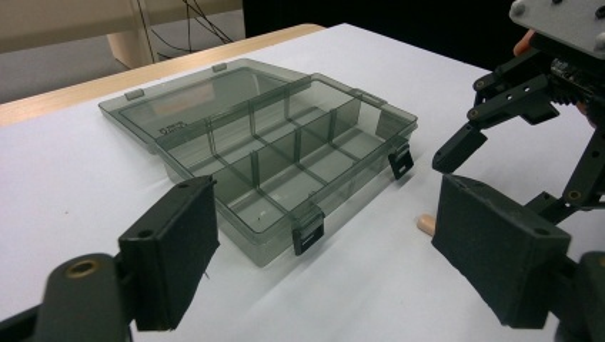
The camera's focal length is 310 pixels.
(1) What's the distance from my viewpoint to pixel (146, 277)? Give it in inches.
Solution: 2.6
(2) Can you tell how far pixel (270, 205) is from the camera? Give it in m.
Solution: 0.253
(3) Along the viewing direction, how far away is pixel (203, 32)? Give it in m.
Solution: 2.229
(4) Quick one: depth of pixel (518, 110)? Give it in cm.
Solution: 20.1
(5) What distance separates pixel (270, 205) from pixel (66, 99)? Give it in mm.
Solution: 338
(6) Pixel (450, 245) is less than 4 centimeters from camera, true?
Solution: no
